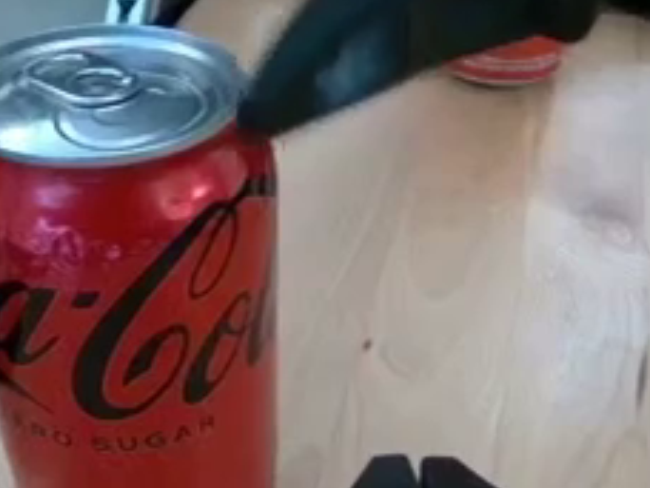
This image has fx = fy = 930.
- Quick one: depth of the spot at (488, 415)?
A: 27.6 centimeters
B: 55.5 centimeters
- A: 27.6 centimeters
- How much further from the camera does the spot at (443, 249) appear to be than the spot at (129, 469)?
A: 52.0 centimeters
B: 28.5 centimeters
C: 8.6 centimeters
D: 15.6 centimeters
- D: 15.6 centimeters
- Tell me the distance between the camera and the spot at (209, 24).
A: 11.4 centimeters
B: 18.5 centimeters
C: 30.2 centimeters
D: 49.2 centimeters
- D: 49.2 centimeters
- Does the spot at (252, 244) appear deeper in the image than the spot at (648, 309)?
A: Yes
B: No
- B: No
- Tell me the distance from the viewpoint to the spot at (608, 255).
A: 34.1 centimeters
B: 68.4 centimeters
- A: 34.1 centimeters
